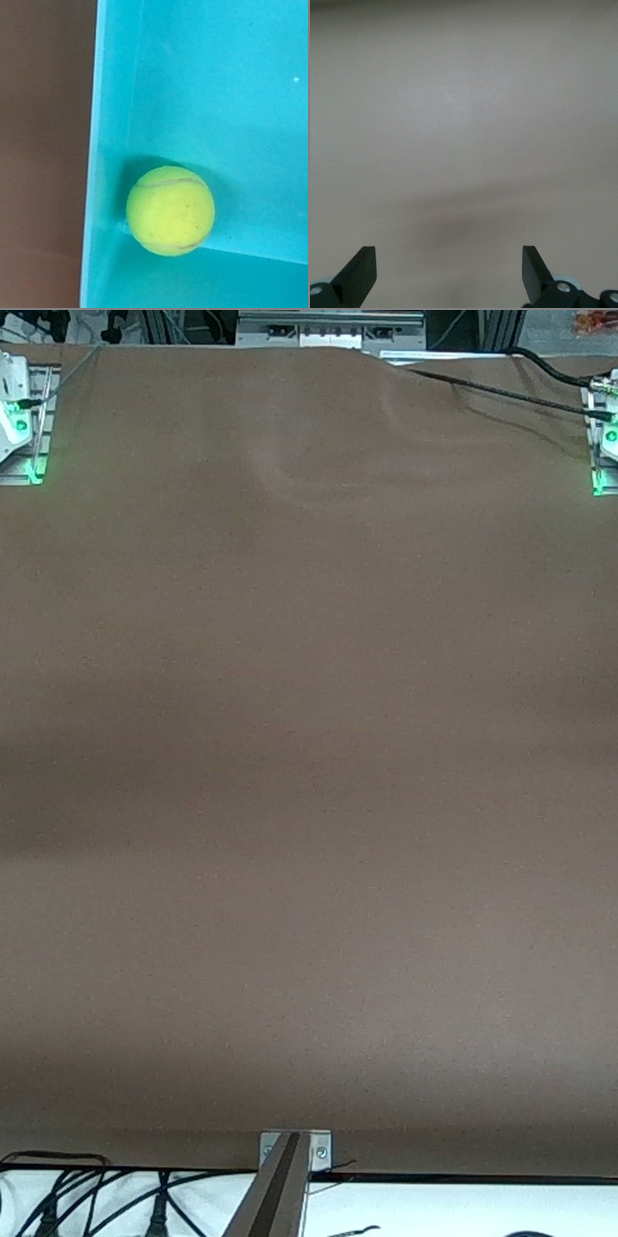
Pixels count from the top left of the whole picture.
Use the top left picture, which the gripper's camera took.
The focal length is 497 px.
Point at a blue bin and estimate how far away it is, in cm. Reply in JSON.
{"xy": [95, 150], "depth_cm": 28.1}
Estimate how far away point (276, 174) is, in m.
0.380
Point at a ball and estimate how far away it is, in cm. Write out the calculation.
Position in the image: (170, 210)
Opposite edges: (138, 179), (202, 242)
Apparent span = sqrt((202 - 138)^2 + (242 - 179)^2) = 90 px
Real span: about 6.5 cm
Distance from the camera = focal length * real span / apparent span = 497 * 6.5 / 90 = 35.9 cm
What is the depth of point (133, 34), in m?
0.315
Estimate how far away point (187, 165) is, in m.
0.387
